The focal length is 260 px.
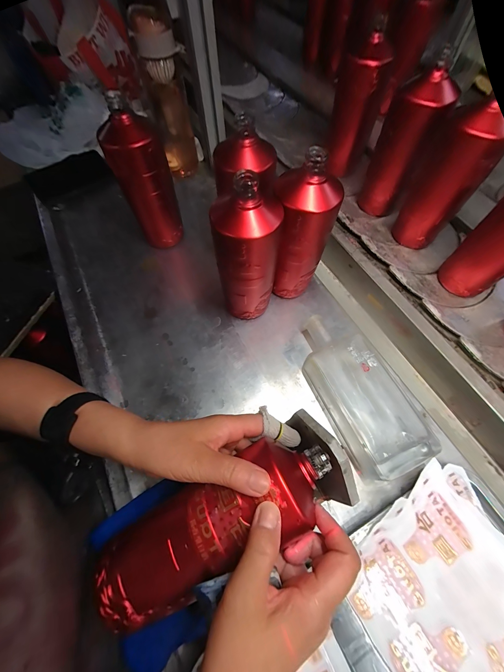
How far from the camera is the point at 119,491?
1.021ft

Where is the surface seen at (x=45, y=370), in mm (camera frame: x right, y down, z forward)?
(-244, 42, 302)

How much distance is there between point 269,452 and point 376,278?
335mm

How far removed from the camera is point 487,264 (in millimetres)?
370

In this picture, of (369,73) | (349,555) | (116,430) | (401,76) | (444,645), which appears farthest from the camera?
(401,76)

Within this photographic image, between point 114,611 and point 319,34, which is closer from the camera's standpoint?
point 114,611

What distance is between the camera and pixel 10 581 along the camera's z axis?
0.549 ft

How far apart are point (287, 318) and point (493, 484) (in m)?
0.38

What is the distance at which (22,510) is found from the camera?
0.20 metres

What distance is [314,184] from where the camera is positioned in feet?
0.97

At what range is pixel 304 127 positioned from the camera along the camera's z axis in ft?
2.13

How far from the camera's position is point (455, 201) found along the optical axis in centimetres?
39.1

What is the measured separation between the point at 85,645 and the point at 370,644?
0.886 feet

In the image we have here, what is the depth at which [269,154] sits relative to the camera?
0.36 metres

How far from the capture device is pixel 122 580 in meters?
0.21

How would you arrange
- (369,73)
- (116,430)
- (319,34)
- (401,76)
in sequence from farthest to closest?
(319,34), (401,76), (369,73), (116,430)

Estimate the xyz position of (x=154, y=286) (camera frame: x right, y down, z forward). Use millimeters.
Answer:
(-177, -89, 468)

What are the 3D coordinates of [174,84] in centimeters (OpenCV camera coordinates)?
(-16.2, -52.7, 54.5)

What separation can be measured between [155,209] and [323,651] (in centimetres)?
61.1

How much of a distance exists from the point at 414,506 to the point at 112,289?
54.8 cm

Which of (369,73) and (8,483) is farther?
(369,73)

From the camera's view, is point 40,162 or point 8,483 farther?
point 40,162

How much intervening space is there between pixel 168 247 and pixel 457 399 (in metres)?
0.55
